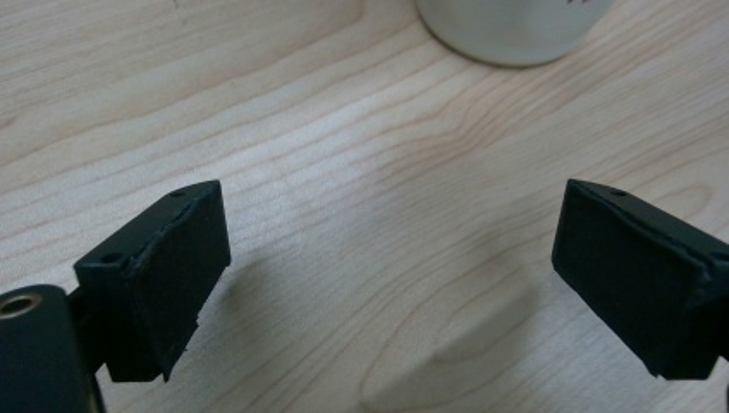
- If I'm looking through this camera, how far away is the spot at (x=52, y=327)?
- 5.1 cm
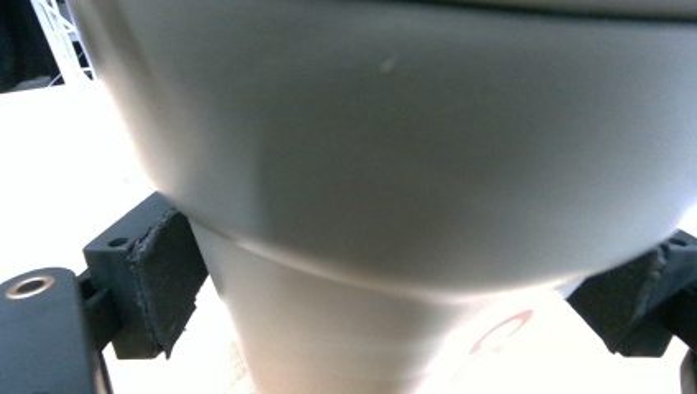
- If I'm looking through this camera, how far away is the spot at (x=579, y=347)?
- 19.1 cm
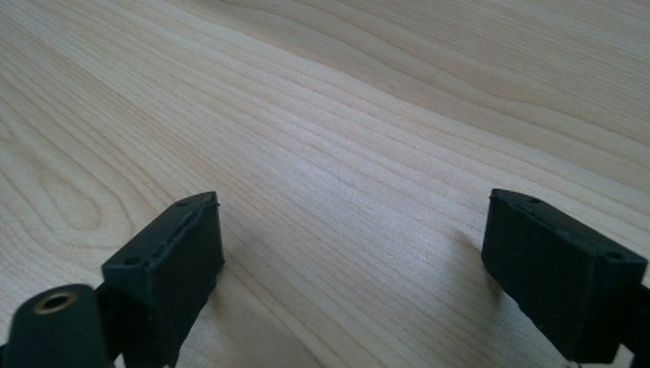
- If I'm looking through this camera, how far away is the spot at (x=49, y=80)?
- 13.6 cm
